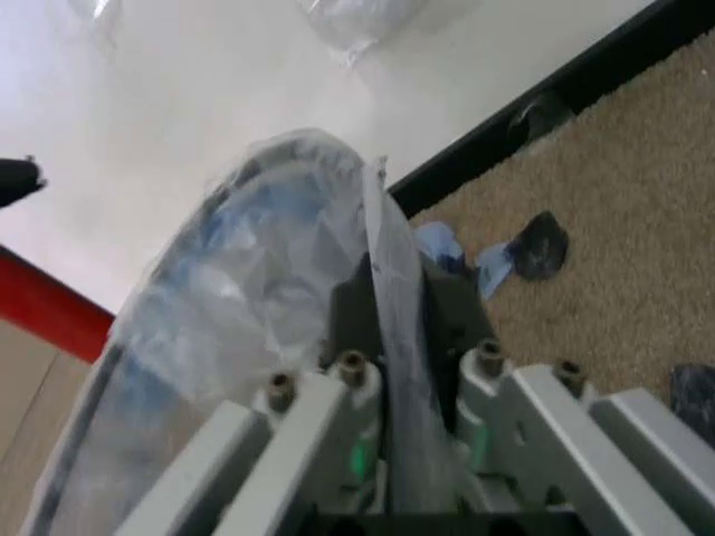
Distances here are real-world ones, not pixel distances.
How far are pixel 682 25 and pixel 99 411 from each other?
534 mm

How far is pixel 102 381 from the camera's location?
201mm

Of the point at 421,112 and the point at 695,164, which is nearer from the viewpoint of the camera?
the point at 695,164

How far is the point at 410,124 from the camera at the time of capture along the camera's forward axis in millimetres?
439

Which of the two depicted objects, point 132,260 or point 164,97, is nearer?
point 164,97

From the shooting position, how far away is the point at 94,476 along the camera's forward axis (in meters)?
0.19

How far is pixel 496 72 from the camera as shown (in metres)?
0.39

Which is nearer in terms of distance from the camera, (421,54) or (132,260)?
(421,54)

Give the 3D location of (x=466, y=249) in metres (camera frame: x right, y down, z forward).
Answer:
(0.135, -0.020, 0.440)

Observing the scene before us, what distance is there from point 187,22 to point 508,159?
0.38m

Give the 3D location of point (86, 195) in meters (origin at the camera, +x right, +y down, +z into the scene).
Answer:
(-0.396, -0.084, 0.531)

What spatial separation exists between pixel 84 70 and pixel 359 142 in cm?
32.6

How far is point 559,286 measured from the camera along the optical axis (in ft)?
1.16

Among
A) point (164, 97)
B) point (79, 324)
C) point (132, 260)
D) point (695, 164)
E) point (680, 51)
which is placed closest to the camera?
point (695, 164)

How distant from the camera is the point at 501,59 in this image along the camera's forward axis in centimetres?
38.6

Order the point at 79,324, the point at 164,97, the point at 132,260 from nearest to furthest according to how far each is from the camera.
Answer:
1. the point at 164,97
2. the point at 132,260
3. the point at 79,324

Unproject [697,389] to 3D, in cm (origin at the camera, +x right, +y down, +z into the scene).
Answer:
(24.1, 6.2, 25.4)

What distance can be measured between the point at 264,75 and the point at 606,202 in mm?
371

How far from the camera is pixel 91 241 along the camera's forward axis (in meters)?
0.59

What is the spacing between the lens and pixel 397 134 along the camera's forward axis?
448mm

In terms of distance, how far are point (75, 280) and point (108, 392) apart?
586 mm

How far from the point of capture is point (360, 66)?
39.7 cm

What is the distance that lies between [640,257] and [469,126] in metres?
0.20
